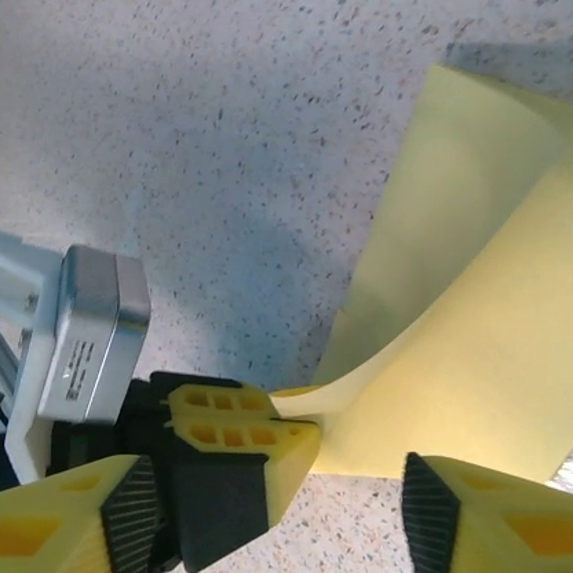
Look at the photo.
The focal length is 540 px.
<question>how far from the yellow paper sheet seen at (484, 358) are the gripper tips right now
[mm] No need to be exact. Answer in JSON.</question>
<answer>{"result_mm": 108}</answer>
